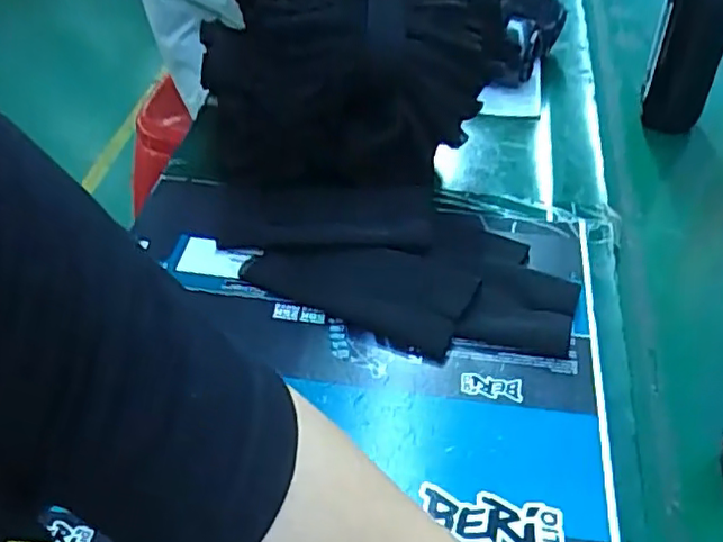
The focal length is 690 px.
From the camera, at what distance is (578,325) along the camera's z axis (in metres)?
0.501

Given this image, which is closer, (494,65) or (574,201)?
(494,65)

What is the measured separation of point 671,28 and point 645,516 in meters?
0.457

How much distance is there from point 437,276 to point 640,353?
0.513ft

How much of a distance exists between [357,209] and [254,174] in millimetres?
87

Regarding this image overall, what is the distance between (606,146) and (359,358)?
422 mm

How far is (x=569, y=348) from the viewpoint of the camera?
490mm

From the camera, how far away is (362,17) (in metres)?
0.515

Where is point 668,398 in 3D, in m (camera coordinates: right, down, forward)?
(0.217, 0.091, 0.480)

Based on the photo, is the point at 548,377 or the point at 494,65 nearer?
the point at 548,377

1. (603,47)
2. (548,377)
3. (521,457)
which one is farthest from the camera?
(603,47)

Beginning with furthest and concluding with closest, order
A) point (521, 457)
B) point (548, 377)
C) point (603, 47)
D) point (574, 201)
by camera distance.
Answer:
1. point (603, 47)
2. point (574, 201)
3. point (548, 377)
4. point (521, 457)

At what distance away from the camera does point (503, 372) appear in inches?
18.76

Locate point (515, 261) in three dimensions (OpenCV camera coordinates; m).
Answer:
(0.120, -0.005, 0.545)

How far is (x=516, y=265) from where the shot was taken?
54.0 centimetres

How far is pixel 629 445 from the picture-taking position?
1.442 feet

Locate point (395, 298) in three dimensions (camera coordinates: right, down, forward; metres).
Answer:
(0.025, 0.022, 0.497)

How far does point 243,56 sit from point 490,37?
0.184 metres

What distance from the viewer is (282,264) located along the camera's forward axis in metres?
0.537

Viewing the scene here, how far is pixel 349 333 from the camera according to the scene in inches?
19.74

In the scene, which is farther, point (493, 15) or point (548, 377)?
point (493, 15)

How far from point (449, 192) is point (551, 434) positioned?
0.849 feet

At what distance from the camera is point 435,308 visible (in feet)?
1.631
